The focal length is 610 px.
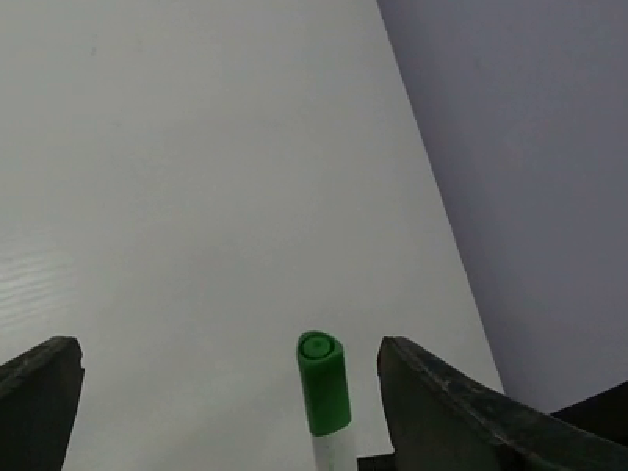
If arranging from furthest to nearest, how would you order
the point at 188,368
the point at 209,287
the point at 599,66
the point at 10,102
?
the point at 599,66 > the point at 209,287 > the point at 188,368 > the point at 10,102

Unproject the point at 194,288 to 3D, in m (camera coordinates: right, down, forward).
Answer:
(-0.082, 0.036, 0.413)

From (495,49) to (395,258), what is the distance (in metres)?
0.291

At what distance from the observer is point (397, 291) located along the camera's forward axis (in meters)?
0.626

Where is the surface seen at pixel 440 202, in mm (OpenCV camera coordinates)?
(151, -39, 763)

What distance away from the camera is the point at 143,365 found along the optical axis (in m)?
0.362

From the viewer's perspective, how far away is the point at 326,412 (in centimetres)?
15.6

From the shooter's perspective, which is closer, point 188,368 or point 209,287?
point 188,368

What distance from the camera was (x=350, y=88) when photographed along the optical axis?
2.160 ft

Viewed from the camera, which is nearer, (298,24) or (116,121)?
(116,121)

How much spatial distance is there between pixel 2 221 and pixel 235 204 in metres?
0.188

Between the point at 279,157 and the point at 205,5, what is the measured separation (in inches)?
5.36

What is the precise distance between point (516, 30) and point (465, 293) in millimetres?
305

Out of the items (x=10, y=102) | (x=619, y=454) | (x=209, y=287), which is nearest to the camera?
(x=619, y=454)

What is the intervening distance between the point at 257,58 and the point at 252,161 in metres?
0.104

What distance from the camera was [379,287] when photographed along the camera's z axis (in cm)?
60.3

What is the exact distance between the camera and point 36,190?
1.107 feet

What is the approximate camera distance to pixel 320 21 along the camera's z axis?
64.7 centimetres

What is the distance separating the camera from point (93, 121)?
1.255 ft

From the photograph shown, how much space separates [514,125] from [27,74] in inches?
22.32

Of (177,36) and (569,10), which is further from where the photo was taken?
(569,10)

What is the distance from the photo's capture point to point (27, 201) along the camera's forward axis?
33.1 centimetres

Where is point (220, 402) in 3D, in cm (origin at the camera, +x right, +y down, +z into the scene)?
(-6.3, 11.3, 40.3)
